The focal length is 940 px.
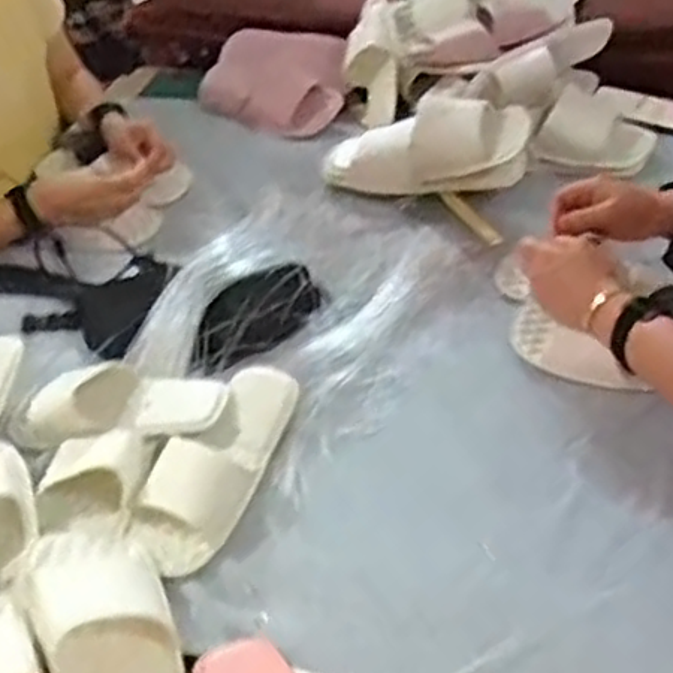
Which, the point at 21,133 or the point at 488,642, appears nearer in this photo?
the point at 488,642

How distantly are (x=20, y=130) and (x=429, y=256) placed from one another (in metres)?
0.541

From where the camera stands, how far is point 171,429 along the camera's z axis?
0.907 meters

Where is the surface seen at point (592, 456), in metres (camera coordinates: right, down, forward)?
(0.238, 0.111, 0.867)

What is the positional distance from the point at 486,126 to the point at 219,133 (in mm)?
395

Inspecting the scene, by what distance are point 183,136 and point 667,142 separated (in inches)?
25.34

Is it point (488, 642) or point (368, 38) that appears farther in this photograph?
point (368, 38)

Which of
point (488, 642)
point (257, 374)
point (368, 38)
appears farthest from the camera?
point (368, 38)

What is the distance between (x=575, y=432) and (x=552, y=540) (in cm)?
12.0

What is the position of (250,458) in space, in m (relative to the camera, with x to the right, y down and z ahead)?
(-0.083, 0.117, 0.906)

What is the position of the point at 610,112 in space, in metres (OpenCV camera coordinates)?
(0.341, -0.277, 1.169)

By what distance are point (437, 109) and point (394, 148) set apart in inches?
2.78

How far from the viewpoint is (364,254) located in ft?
3.566

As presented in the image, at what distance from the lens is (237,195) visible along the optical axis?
1.199 m

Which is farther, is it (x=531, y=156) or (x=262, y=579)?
(x=531, y=156)

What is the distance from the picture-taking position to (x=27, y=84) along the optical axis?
1.191 metres

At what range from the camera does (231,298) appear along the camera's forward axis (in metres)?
1.010

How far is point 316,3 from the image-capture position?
141.8 centimetres

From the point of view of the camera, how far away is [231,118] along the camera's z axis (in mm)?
1346

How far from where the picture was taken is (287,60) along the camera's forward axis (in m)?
1.316

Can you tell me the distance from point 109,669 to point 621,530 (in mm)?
442

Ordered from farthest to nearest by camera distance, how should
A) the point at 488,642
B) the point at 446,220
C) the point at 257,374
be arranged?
1. the point at 446,220
2. the point at 257,374
3. the point at 488,642

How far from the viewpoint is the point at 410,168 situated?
113.7 centimetres
